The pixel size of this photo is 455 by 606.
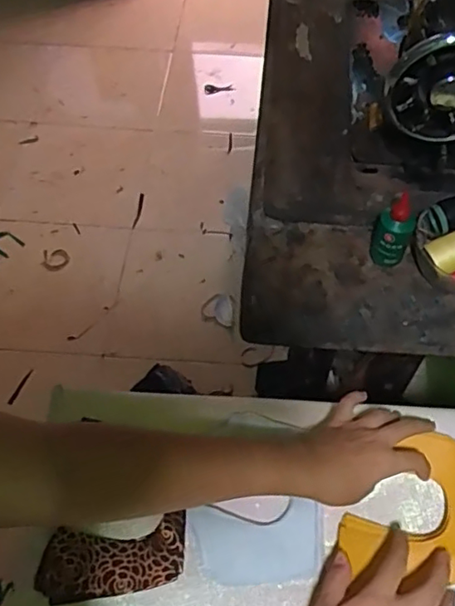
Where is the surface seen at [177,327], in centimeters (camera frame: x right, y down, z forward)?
(-13.0, 6.3, 156.1)

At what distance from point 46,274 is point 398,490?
1.318 meters

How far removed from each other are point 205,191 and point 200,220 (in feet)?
0.398

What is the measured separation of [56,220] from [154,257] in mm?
325

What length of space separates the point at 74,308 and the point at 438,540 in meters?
1.257

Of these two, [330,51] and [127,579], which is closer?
[127,579]

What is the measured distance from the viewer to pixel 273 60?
0.934 metres

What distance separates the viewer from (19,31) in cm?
223.6

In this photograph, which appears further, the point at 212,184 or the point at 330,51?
the point at 212,184

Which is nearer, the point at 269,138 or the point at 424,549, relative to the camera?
the point at 424,549

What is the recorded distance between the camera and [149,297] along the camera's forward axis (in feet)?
5.277

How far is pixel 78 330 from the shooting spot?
157.7cm

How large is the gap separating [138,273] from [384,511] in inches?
46.92

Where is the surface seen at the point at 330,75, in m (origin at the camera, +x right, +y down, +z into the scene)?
(0.158, -0.350, 0.883)

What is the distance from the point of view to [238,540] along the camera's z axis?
0.555 m

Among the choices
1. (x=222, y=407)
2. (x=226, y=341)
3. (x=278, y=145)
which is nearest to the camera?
(x=222, y=407)

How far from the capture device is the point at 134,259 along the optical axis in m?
1.677

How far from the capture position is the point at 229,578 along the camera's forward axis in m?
0.543

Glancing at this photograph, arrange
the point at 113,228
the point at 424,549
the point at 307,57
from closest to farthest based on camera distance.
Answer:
the point at 424,549, the point at 307,57, the point at 113,228

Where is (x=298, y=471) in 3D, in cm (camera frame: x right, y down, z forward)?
(6.0, 14.2, 49.5)

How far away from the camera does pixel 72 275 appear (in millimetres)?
1668

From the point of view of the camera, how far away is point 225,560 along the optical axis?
0.549 m

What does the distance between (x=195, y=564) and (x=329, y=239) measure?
405mm
